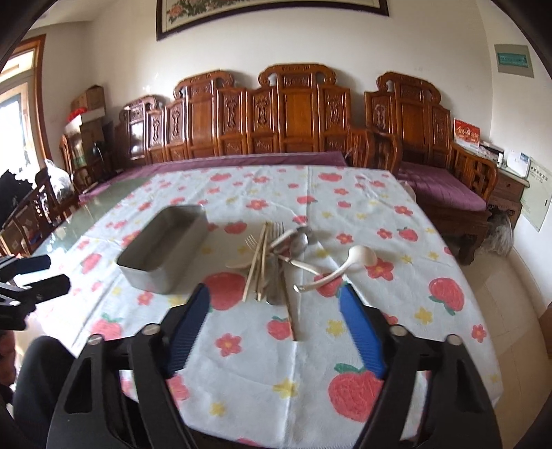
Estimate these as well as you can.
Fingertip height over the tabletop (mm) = 149
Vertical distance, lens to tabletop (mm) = 254
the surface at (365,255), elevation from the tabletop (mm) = 20
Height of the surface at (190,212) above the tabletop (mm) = 36
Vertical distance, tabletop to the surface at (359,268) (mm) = 0
